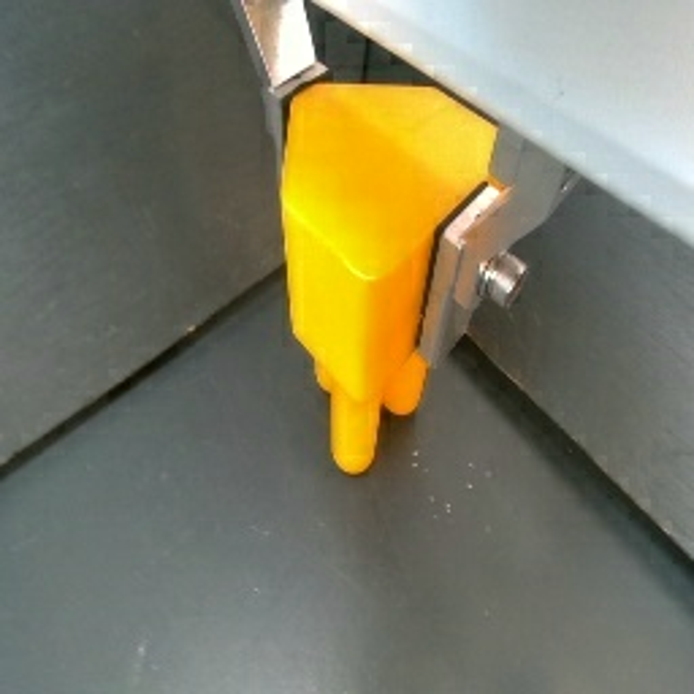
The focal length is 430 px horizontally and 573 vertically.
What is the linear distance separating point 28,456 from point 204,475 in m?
0.083

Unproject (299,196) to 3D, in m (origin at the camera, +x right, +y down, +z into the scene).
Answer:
(-0.011, -0.031, 0.116)

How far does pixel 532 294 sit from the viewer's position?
19.3 cm

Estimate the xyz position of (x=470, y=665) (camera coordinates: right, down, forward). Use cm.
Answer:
(4.8, 8.6, 15.3)

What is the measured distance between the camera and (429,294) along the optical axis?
12.0cm

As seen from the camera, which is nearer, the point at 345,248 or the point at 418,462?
the point at 345,248

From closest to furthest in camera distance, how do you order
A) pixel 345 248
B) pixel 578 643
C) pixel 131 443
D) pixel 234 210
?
pixel 345 248 → pixel 578 643 → pixel 131 443 → pixel 234 210

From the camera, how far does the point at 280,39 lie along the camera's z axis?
0.134 m

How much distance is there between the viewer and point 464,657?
6.06 inches

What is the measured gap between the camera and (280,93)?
13.6 cm

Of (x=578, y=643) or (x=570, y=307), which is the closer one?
(x=578, y=643)

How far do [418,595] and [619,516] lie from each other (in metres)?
0.089

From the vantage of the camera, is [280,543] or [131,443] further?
[131,443]

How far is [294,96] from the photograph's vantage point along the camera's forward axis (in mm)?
139

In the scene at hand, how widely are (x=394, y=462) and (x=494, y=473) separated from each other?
44mm

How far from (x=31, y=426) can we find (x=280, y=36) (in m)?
0.166

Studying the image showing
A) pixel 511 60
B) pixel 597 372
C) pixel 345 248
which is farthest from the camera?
pixel 597 372

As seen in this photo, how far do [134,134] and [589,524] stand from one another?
243 mm

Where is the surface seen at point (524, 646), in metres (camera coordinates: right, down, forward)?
(0.068, 0.082, 0.155)

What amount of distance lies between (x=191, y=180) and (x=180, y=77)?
38mm

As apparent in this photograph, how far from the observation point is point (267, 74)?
5.32 inches

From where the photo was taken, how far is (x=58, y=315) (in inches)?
7.54

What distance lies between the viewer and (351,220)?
4.36 inches
